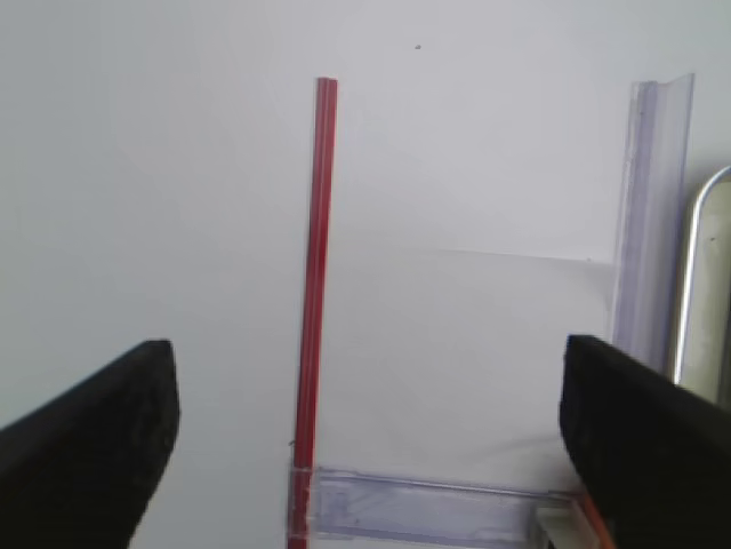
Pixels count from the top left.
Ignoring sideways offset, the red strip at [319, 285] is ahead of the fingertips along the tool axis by one hundred seventy-two millimetres.
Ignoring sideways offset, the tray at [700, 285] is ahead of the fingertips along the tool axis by one hundred sixty-one millimetres.
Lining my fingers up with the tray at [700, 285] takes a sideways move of one hundred seventy-three millimetres to the right.
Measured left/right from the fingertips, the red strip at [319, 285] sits twenty-five millimetres to the left.
